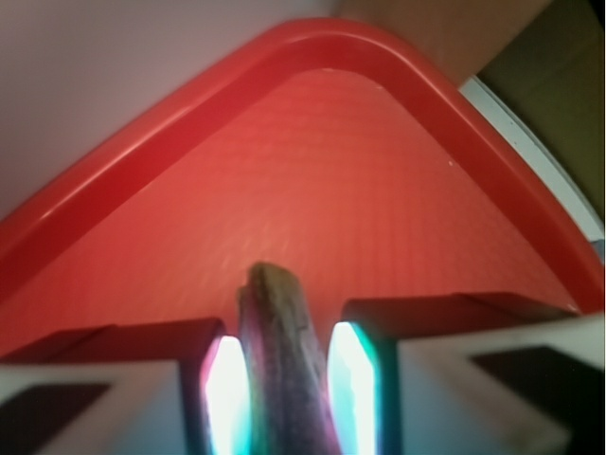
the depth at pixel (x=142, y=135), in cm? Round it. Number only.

12

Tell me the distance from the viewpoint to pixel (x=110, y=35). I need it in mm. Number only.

93

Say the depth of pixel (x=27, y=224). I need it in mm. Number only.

113

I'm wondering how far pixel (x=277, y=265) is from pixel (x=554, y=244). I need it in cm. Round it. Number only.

14

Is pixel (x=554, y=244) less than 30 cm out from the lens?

yes

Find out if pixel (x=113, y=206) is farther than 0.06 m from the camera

yes

